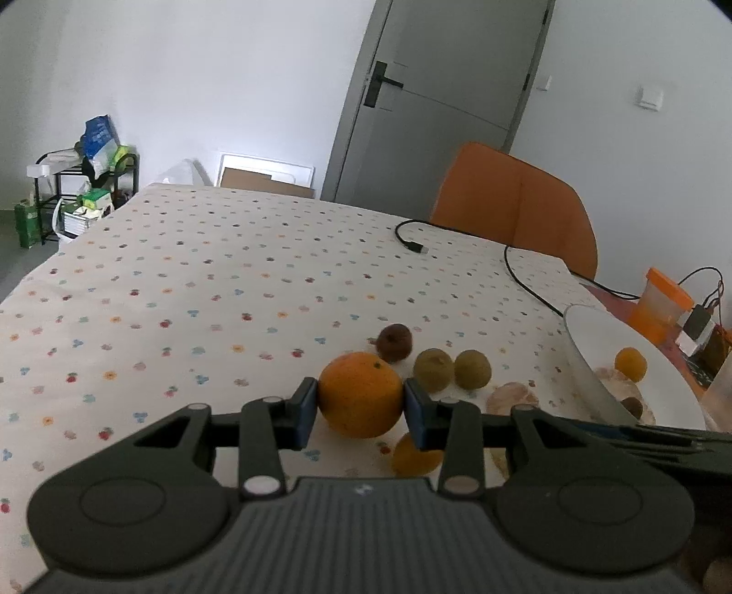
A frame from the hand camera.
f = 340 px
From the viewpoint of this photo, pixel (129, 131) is 1248 millimetres away.
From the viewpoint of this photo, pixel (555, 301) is 406 millimetres away.
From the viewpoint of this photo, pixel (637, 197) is 814 millimetres away.
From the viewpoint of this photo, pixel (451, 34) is 1199 millimetres away.
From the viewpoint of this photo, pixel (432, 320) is 282 millimetres away.
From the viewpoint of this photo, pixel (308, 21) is 1120 millimetres away.
